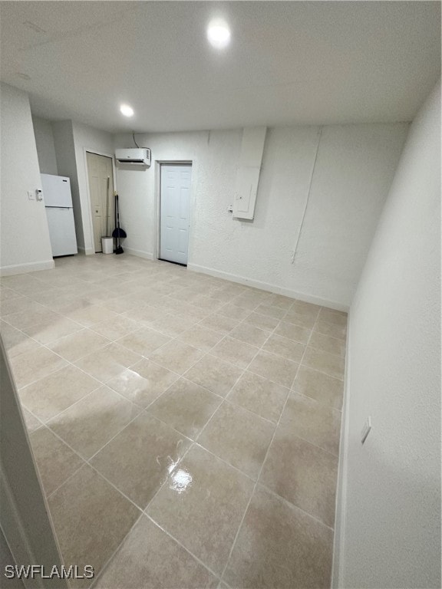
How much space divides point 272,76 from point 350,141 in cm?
156

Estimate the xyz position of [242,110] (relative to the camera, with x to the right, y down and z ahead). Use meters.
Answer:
(0.28, -2.45, 2.93)

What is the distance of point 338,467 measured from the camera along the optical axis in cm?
133

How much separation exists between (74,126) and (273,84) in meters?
4.00

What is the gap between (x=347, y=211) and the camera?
126 inches

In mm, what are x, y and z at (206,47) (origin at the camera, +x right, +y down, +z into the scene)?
(-116, -2020, 1791)

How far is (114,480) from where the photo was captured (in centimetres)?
115

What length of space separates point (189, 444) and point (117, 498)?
431 millimetres

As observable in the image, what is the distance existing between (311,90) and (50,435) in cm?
366

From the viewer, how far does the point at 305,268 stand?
3.70 m

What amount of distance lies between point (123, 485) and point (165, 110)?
4.24 metres

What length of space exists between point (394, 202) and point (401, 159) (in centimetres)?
87

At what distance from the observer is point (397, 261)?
141 cm

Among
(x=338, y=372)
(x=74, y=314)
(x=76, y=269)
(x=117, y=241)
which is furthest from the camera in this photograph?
(x=117, y=241)

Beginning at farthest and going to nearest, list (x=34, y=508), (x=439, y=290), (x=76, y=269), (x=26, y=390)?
(x=76, y=269) > (x=26, y=390) > (x=439, y=290) > (x=34, y=508)

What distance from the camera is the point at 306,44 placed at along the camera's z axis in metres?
1.64

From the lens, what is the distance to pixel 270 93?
241 centimetres

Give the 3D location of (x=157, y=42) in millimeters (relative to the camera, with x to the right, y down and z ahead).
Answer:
(-521, -2074, 1806)

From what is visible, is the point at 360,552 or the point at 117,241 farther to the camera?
the point at 117,241

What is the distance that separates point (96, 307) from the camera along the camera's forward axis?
2.86 meters

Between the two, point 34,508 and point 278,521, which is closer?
point 34,508

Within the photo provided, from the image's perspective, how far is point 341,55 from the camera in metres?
1.71

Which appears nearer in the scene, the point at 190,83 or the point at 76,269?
the point at 190,83
